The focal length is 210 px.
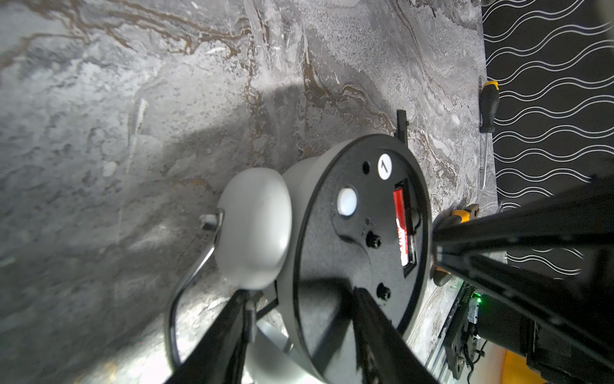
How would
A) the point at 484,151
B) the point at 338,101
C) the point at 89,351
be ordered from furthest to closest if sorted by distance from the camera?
the point at 484,151 → the point at 338,101 → the point at 89,351

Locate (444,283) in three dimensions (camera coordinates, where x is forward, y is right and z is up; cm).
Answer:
(26.9, 17.8, -12.0)

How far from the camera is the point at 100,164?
7.9 cm

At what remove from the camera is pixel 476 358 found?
340 mm

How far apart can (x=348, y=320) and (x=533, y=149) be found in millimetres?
618

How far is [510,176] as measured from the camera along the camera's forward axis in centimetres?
50.3

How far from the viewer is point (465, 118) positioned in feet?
1.060

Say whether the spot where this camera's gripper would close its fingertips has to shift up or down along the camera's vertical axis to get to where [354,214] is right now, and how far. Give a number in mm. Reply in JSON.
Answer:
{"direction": "up", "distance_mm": 37}

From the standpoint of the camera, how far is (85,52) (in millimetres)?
76

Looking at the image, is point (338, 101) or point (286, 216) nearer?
point (286, 216)

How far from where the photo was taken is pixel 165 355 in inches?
3.61

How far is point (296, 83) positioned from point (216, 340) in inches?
4.87

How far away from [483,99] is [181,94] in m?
0.469

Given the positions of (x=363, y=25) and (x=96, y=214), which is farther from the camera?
(x=363, y=25)

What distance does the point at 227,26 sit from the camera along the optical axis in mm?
106

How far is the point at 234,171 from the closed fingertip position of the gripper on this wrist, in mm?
67

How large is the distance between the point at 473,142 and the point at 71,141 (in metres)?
0.452

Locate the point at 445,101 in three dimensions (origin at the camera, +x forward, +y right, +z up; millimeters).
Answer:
(276, 185, 97)

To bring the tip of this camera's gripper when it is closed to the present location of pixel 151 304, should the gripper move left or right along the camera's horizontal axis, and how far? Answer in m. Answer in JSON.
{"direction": "left", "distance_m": 0.063}

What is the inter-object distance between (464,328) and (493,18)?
1.845 feet

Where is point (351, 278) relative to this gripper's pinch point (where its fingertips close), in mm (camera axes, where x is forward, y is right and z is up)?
(1, 22, 10)

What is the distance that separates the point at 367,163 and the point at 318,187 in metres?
0.033

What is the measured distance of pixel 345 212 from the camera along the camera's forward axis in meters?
0.094

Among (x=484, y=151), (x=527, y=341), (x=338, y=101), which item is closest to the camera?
(x=338, y=101)

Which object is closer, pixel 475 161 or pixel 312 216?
pixel 312 216

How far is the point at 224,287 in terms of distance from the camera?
4.21 inches

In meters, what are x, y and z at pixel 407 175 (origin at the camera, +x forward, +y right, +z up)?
(0.127, 0.062, 0.004)
